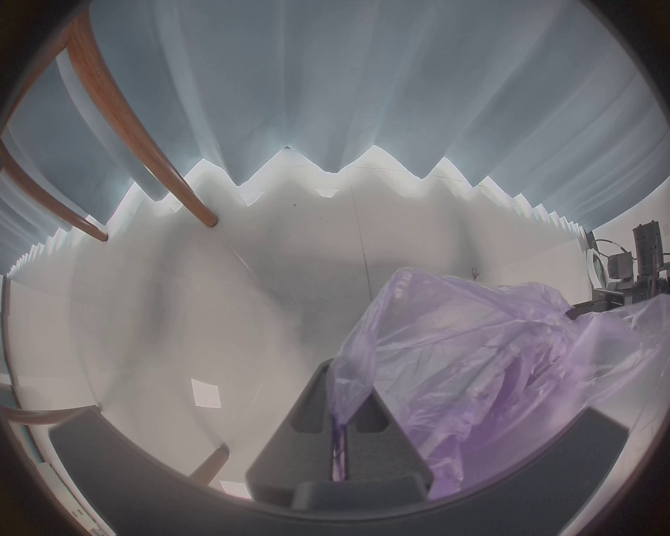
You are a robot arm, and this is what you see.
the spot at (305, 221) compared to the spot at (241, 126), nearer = spot at (241, 126)
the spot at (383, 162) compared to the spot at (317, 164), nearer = spot at (317, 164)
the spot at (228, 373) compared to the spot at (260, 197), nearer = spot at (228, 373)
